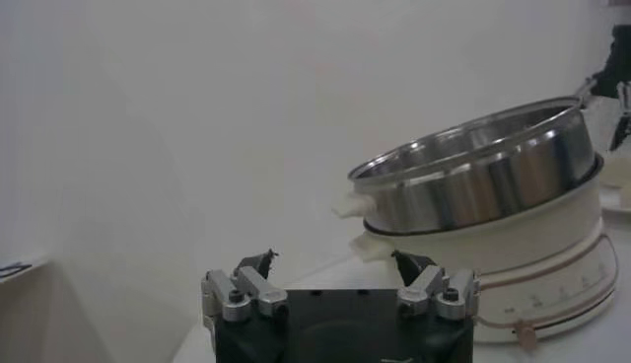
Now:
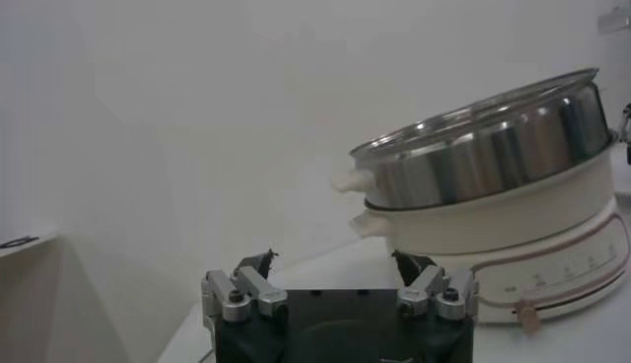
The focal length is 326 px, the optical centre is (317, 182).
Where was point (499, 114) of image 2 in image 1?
[494, 146]
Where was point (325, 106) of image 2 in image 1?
[319, 124]
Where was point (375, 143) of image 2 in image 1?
[371, 163]
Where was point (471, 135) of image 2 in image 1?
[468, 165]
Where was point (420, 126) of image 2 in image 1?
[414, 145]
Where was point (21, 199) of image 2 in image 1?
[11, 225]
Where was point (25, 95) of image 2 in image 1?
[15, 119]
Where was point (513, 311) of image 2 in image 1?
[512, 331]
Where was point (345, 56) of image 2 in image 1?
[337, 75]
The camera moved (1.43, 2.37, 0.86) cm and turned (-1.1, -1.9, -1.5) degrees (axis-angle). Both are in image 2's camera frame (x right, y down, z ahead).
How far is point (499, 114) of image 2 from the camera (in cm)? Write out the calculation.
Same point in image 1: (494, 146)
Lens distortion: small
With the camera's turn undone = (494, 146) rotated by (1.1, 1.9, 1.5) degrees = (510, 144)
Shift in y = 144 - 114 = 30 px
Pixels from centre = 144 - 182 = -38 px
Depth = (focal length × move down - pixels from centre × move ahead) / shift = (326 × 2.37 - (-38) × 0.86) / 30 = (772.62 - (-32.68)) / 30 = 805.3 / 30 = 26.8 cm
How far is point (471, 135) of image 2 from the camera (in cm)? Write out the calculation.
Same point in image 1: (468, 165)
Lens distortion: small
With the camera's turn undone = (468, 165) rotated by (1.1, 1.9, 1.5) degrees = (482, 163)
Shift in y = 163 - 135 = 28 px
Pixels from centre = 163 - 182 = -19 px
Depth = (focal length × move down - pixels from centre × move ahead) / shift = (326 × 2.37 - (-19) × 0.86) / 28 = (772.62 - (-16.34)) / 28 = 788.96 / 28 = 28.2 cm
